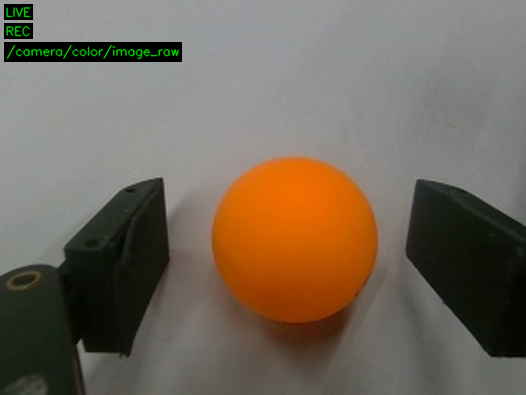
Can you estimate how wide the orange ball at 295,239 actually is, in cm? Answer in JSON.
{"result_cm": 4}

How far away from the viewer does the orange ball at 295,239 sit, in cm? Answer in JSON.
{"result_cm": 7}

